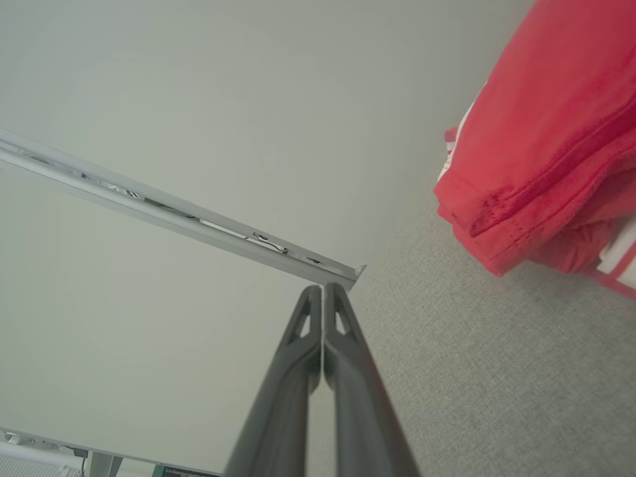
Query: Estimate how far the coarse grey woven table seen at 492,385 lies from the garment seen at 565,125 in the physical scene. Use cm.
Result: 13.7cm or so.
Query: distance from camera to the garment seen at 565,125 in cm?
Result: It's roughly 13.5cm from the lens.
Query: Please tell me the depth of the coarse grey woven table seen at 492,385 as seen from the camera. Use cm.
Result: The camera is 17.6cm from the coarse grey woven table seen at 492,385.
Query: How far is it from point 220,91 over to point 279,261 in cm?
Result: Close to 36.6cm.
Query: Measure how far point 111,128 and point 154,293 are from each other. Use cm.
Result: roughly 38.3cm
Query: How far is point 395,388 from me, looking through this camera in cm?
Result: 25.2cm from the camera.
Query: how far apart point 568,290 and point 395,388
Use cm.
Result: Close to 14.7cm.
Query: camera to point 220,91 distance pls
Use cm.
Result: Maybe 60.2cm.
